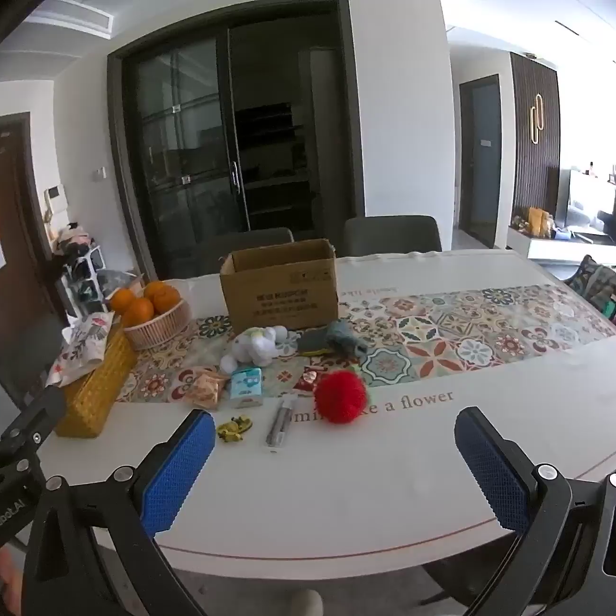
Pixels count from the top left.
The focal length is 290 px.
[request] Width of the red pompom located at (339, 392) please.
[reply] 75 millimetres
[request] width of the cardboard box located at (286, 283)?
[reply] 224 millimetres
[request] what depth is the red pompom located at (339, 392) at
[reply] 407 millimetres
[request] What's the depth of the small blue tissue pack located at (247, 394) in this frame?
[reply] 443 millimetres
